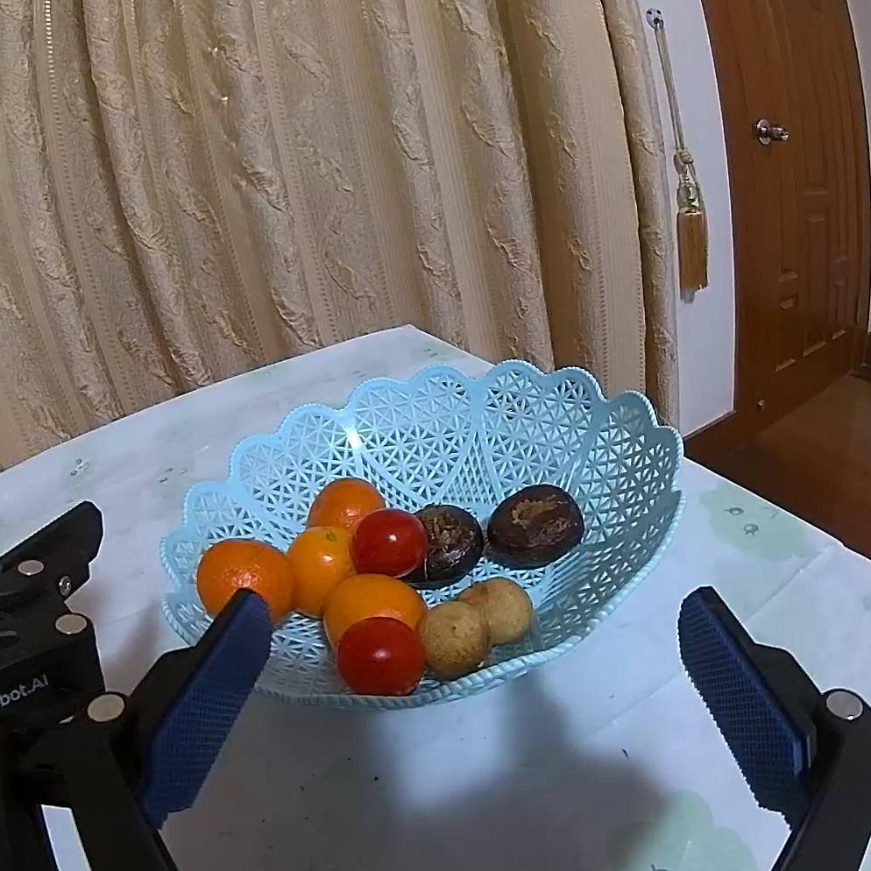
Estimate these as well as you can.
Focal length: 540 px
The dark fruit located at (536,523) measures 4 centimetres across.
Between the light blue lattice basket and the brown fuzzy fruit located at (507,610), the one closer to the camera is the brown fuzzy fruit.
